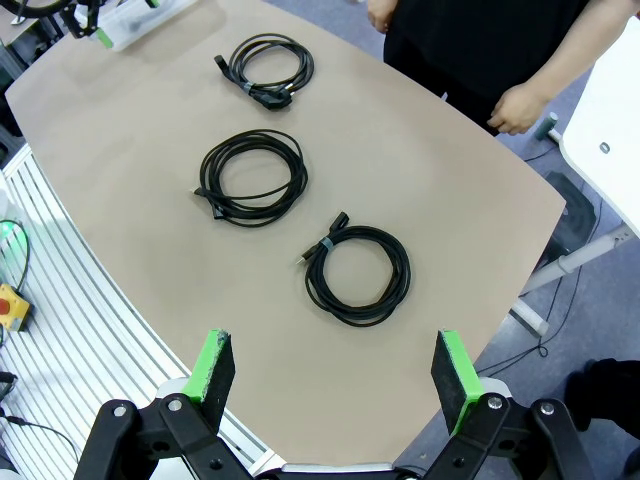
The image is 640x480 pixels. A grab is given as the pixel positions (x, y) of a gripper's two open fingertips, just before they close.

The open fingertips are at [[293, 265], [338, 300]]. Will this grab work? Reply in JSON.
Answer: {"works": false, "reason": "finger_hits_object"}

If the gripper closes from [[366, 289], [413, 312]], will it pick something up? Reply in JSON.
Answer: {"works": true}

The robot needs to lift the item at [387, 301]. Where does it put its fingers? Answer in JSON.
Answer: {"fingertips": [[372, 285], [413, 306]]}

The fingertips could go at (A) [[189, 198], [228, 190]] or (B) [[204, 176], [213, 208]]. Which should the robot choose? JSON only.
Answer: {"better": "A", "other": "too_narrow"}

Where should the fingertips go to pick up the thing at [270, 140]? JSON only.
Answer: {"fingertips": [[190, 199], [226, 185]]}

